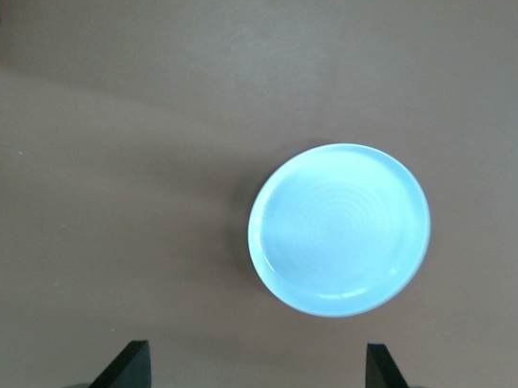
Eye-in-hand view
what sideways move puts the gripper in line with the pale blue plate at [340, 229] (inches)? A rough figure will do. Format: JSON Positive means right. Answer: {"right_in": 3}
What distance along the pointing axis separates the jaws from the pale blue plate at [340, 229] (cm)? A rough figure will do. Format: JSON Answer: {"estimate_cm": 23}
